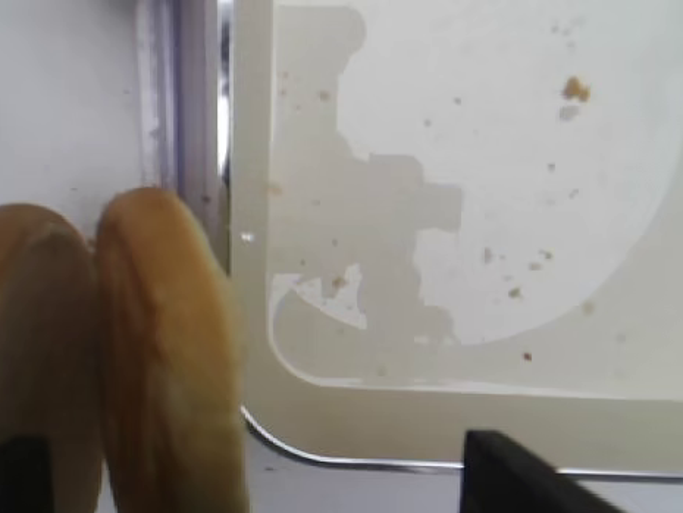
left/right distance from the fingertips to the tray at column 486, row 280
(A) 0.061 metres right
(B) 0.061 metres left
(A) 0.061 metres right

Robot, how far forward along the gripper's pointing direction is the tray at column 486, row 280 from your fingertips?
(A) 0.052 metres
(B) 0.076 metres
(B) 0.076 metres

